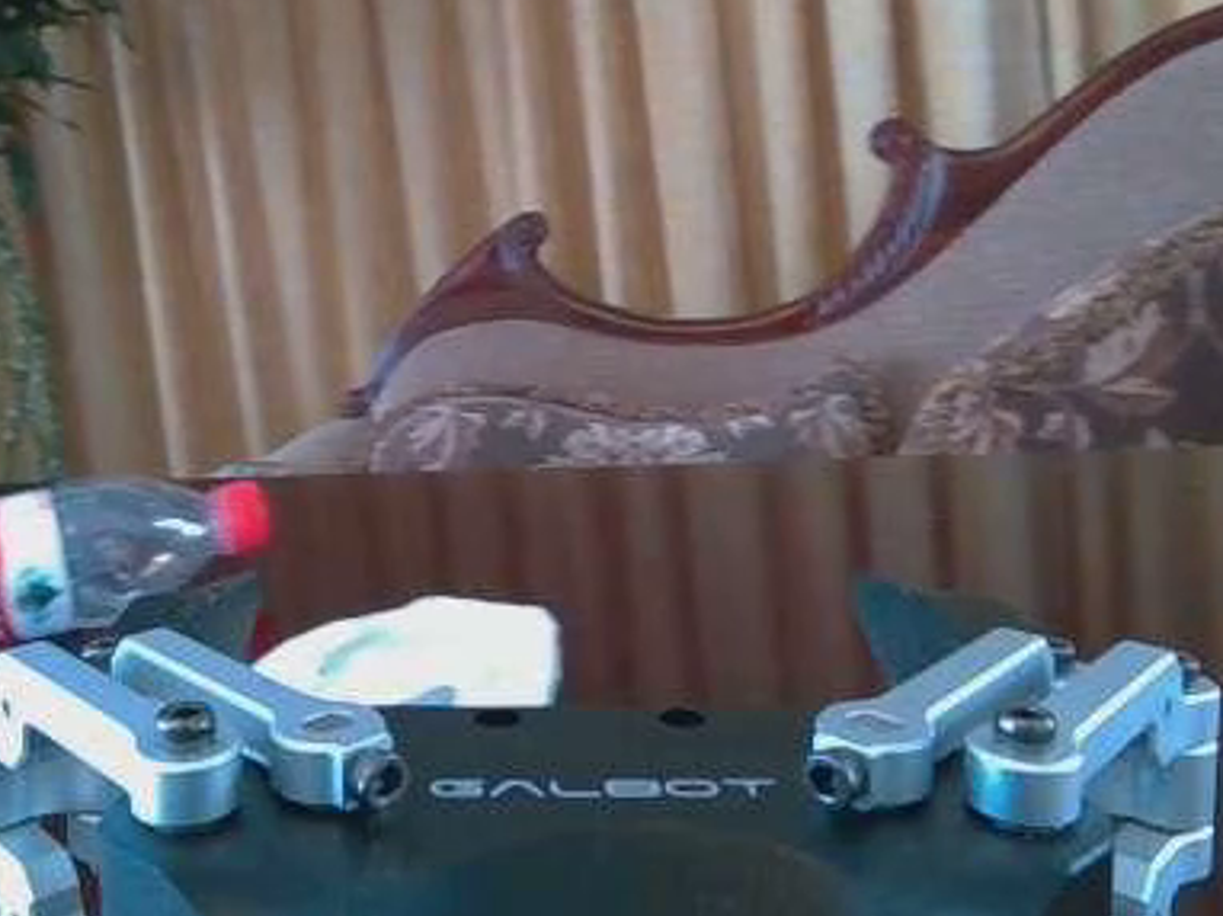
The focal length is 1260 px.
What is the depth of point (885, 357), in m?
1.739
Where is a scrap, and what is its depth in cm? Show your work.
Position in the image: (411, 651)
Opposite edges: (270, 651), (561, 651)
Size in the image = 561 - 270 = 291 px
Physical size: about 9.0 cm
Depth = focal length * physical size / size in the image = 1260 * 9.0 / 291 = 39.0 cm
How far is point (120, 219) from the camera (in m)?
2.765
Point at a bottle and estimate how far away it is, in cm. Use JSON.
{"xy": [4, 571], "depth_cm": 51.2}
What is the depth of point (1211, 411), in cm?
137.2
